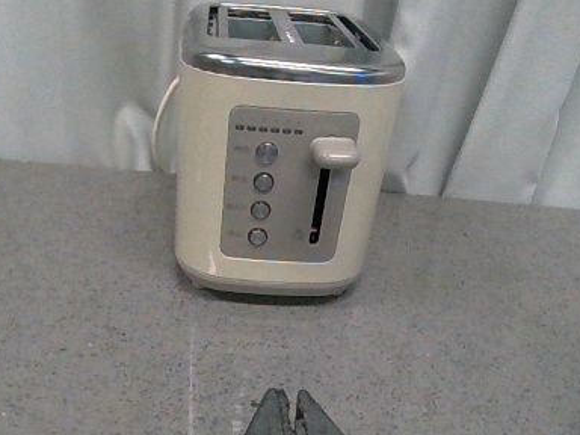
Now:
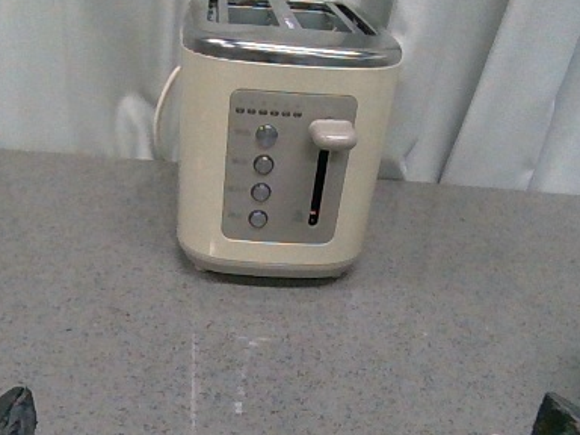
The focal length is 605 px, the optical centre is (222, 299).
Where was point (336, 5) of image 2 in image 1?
[337, 17]
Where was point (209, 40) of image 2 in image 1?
[208, 55]
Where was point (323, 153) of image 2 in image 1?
[325, 171]
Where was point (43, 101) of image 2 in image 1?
[40, 112]
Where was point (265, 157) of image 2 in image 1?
[265, 175]
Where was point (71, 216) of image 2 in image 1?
[68, 230]
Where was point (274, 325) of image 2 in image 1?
[273, 345]
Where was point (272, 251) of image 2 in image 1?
[272, 269]
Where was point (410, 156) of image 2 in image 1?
[412, 169]
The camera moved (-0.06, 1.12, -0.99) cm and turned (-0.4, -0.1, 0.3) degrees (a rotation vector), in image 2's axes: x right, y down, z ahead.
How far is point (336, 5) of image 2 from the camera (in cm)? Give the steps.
Same point in image 1: (337, 17)
Lens distortion: small
With the camera's turn undone = (337, 17) rotated by (0.4, 0.1, -0.3) degrees = (337, 11)
Parallax in y = 11 - 5 = 6 px, too small to triangulate
Depth by eye ≈ 54.7 cm
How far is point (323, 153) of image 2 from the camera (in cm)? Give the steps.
Same point in image 1: (325, 171)
Lens distortion: small
With the camera's turn undone = (325, 171) rotated by (0.4, 0.1, -0.3) degrees = (326, 166)
Parallax in y = 166 - 153 = 13 px
Pixels from centre = 166 - 299 = -133 px
Depth = (focal length · move down - pixels from centre · move ahead) / parallax = (605 · 1.12 - (-133) · (-0.99)) / 13 = (677.6 - 131.67) / 13 = 545.93 / 13 = 42.0 cm
